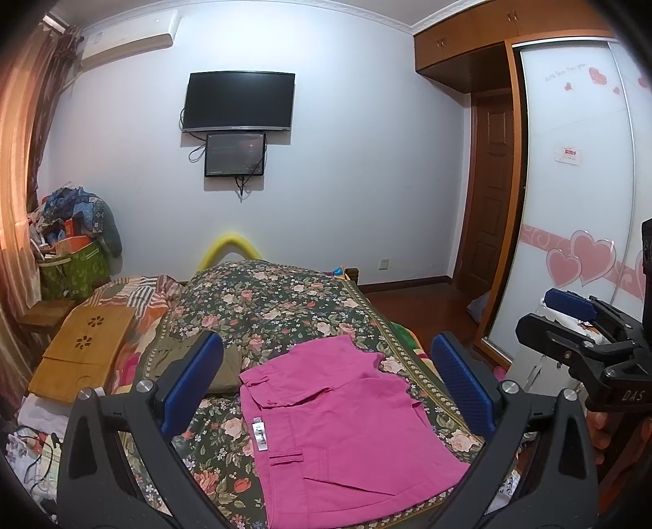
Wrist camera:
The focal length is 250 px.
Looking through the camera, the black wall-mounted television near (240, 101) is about 130.0 centimeters away.
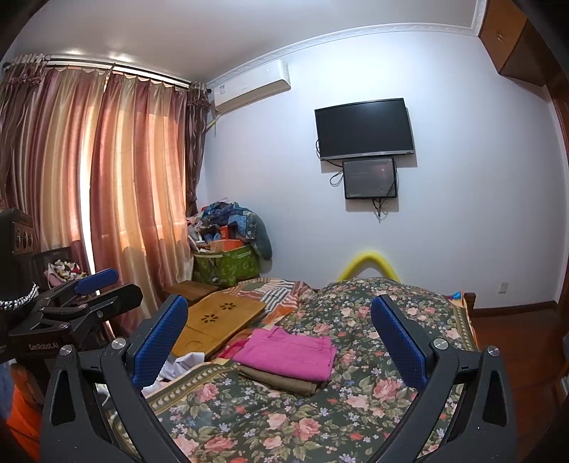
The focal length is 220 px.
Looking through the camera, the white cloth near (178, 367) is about 54.7 centimeters away.
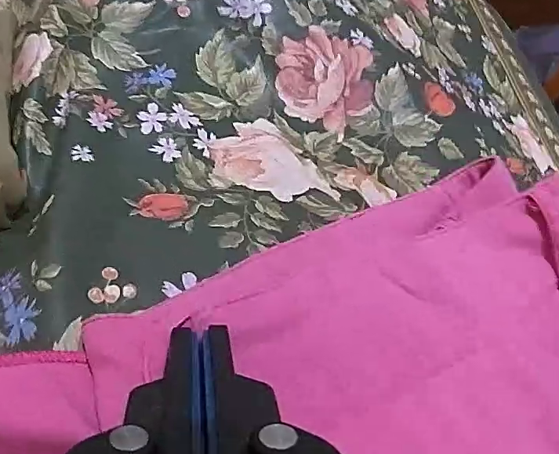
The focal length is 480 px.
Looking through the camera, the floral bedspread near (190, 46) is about 24.0 centimeters away.
